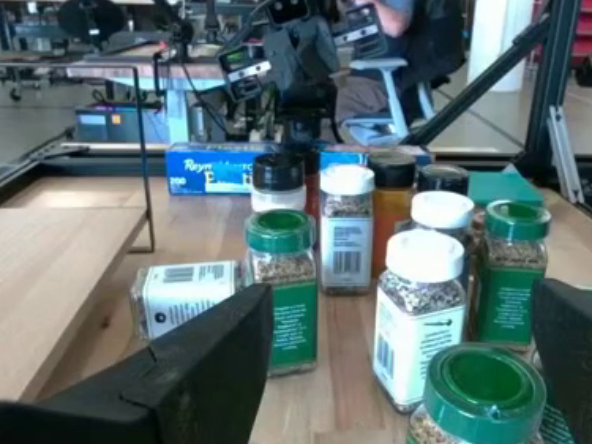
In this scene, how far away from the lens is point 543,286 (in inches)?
3.81

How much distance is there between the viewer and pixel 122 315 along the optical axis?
0.43 meters

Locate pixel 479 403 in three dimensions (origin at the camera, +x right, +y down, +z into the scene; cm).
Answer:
(6.5, 6.4, 17.5)

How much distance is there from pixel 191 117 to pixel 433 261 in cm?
216.6

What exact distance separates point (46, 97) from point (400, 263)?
5177 millimetres

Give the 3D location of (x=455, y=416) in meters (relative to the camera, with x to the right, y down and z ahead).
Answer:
(0.057, 0.069, 0.177)

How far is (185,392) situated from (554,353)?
68 mm

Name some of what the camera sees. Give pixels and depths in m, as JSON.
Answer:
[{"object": "jars", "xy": [419, 318], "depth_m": 0.289}]

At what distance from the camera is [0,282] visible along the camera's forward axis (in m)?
0.39

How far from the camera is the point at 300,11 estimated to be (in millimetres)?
549

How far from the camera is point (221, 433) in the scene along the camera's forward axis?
77mm

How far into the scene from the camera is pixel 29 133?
3.73 metres

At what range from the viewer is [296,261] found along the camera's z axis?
32.1cm

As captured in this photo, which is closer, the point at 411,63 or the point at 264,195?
the point at 264,195

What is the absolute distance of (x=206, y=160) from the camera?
2.217 feet

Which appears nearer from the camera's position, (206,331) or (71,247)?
(206,331)

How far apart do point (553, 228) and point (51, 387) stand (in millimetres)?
530

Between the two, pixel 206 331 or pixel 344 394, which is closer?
pixel 206 331
